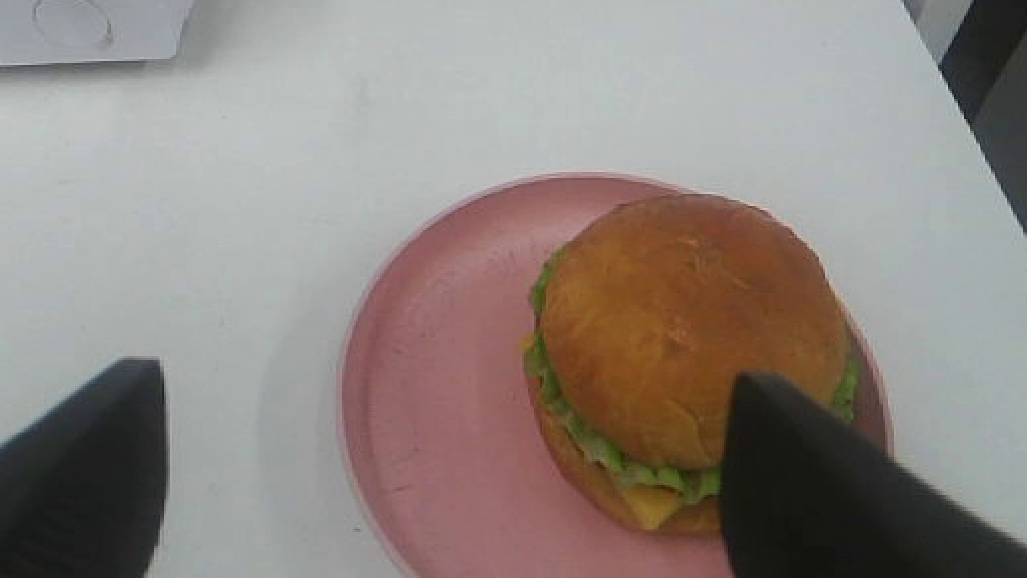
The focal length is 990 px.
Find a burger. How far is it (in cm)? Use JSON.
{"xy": [673, 335], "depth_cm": 31.3}
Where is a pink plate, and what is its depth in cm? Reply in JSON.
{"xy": [438, 432], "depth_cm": 39.6}
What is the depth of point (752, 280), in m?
0.321
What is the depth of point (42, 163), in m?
0.491
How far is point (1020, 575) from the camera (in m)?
0.077
